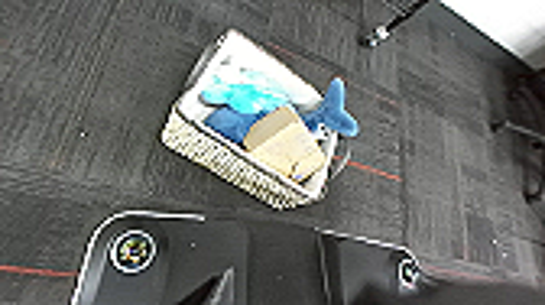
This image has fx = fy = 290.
Question: How wide is the brown box where the fingers would close on it, in centimetres?
Answer: about 11.8 centimeters

Question: Could you tell me how long the brown box is in the real world, in centimetres?
Answer: about 19.6 centimeters

Question: Can you measure the basket to the blue plush toy, in centimetres?
Answer: about 31.3 centimeters

